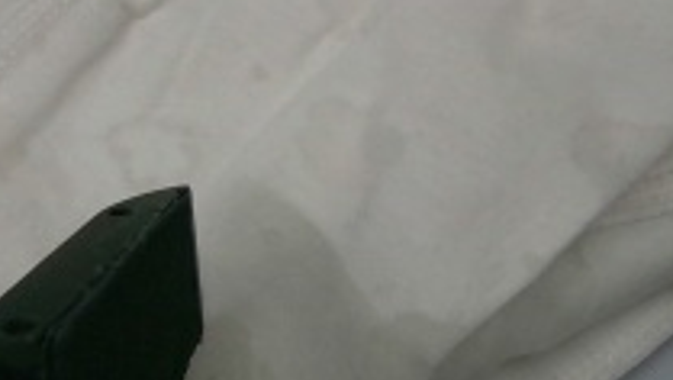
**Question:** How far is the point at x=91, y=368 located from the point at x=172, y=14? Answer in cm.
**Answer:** Roughly 7.7 cm.

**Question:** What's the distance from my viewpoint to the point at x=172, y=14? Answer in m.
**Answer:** Roughly 0.126 m.

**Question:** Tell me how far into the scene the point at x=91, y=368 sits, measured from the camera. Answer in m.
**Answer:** Roughly 0.065 m.

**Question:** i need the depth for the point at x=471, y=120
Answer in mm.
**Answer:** Roughly 101 mm.

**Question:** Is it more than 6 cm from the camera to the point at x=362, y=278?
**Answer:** Yes.

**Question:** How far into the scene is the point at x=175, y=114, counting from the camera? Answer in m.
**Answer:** Roughly 0.119 m.

